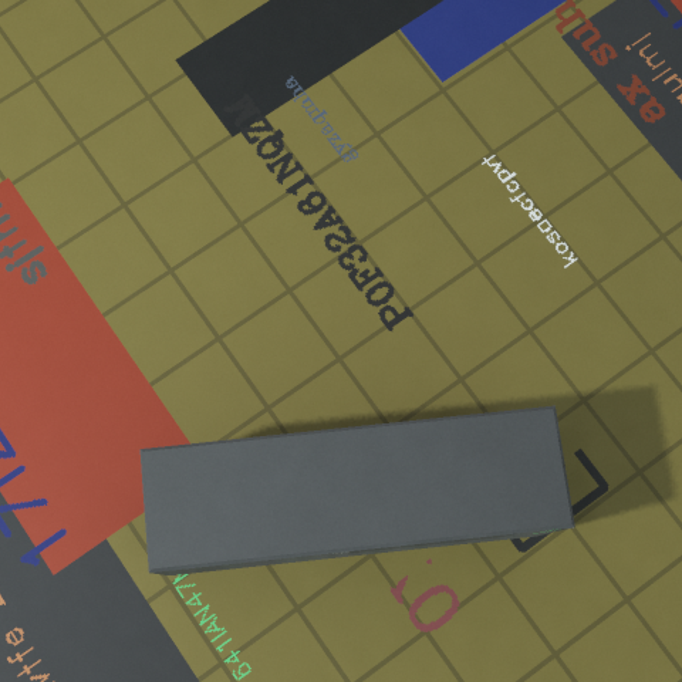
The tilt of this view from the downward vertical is 14°.
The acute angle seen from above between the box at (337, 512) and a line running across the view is 7°.
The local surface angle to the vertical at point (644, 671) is 90°.
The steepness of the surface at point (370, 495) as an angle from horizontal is 0°.
